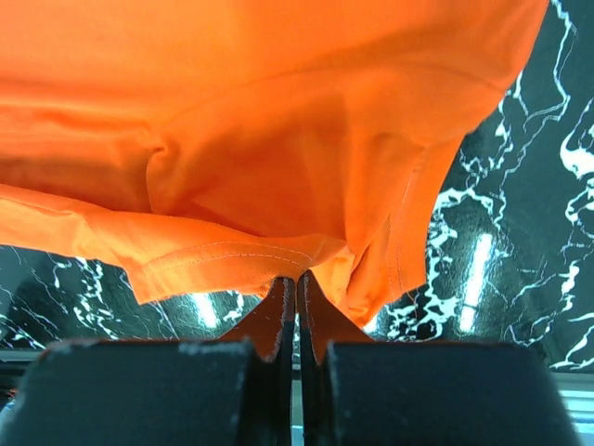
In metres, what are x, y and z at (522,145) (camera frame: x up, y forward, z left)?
(0.049, 0.217, -0.134)

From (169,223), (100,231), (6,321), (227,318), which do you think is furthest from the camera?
(6,321)

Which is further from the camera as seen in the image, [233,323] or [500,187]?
[233,323]

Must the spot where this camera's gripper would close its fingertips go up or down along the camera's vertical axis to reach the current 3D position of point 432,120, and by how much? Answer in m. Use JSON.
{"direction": "up", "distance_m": 0.072}

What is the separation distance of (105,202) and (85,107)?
0.07 meters

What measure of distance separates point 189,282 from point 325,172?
10.6 centimetres

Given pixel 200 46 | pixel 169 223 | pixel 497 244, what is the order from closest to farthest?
pixel 200 46
pixel 169 223
pixel 497 244

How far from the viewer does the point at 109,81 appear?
0.21 m

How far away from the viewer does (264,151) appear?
0.23m

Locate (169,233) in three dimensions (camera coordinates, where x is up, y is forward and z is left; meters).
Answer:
(-0.004, 0.213, 0.077)

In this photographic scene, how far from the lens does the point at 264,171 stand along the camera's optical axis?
0.772 feet

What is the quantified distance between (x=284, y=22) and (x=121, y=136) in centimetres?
12.9

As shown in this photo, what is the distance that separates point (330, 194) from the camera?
237 millimetres

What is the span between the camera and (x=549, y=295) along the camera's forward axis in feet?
0.96

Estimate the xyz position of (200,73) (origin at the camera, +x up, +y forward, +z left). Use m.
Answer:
(0.086, 0.202, 0.056)

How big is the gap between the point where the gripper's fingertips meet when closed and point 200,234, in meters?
0.08

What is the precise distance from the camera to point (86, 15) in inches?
7.57

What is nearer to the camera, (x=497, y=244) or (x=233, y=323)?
(x=497, y=244)

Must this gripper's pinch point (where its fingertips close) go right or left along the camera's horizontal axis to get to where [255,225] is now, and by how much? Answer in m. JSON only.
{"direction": "left", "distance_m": 0.030}

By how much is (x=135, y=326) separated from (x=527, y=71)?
412 millimetres

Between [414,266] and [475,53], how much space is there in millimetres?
162

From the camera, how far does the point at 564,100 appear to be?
19.8 centimetres

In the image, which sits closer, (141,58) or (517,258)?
(141,58)

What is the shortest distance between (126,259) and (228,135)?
105mm

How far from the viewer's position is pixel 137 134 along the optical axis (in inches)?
9.13

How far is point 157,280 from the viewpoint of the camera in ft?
0.74

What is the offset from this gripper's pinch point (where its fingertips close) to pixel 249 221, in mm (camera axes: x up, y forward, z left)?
(23, 105, 34)
